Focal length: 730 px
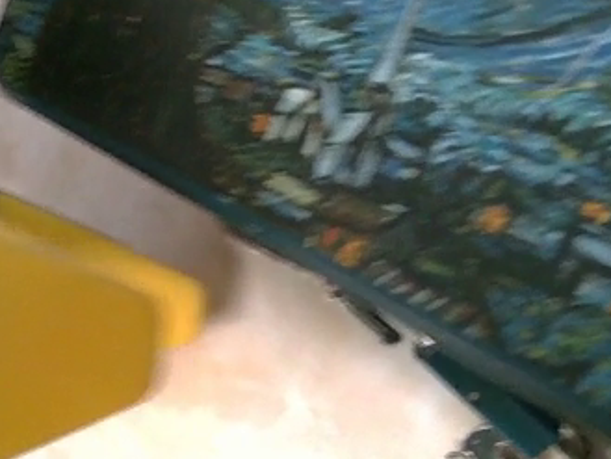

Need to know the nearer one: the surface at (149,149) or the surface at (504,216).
the surface at (504,216)
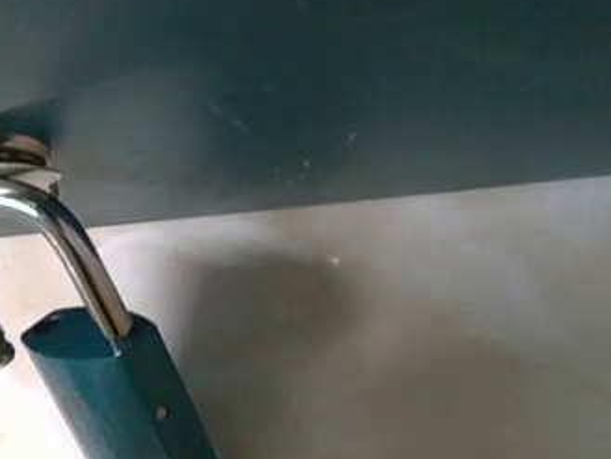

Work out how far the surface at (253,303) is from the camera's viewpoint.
0.110 meters
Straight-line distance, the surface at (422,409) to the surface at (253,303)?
0.029 meters
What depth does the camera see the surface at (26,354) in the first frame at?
0.088 meters
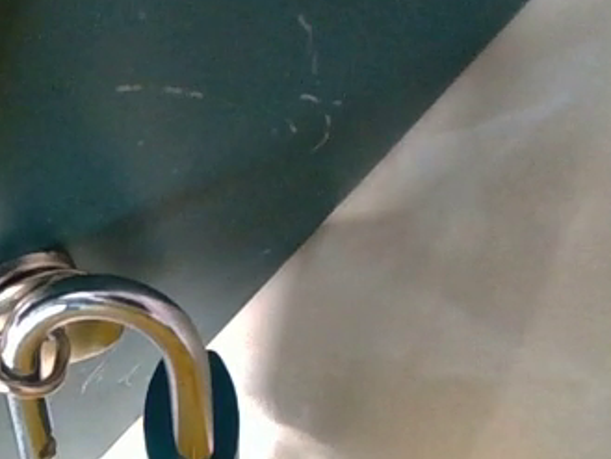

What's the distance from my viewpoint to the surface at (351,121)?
0.081 meters
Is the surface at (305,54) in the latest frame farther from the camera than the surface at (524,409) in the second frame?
no
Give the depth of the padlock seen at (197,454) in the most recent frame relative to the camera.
0.080 meters
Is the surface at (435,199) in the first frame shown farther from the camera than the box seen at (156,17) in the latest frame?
yes
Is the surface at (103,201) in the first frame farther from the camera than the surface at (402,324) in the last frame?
yes
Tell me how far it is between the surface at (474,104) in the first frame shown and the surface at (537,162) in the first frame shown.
0.010 meters
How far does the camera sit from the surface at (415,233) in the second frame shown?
0.100 meters
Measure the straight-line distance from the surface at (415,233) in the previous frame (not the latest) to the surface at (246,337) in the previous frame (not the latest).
0.029 meters
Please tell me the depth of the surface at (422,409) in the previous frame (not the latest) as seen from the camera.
0.097 meters
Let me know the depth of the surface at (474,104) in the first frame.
0.083 meters
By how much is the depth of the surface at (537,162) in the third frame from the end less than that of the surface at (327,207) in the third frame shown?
0.020 meters
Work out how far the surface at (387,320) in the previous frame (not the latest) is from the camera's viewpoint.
0.100 meters
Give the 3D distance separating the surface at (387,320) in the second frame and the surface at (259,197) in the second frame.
0.024 meters
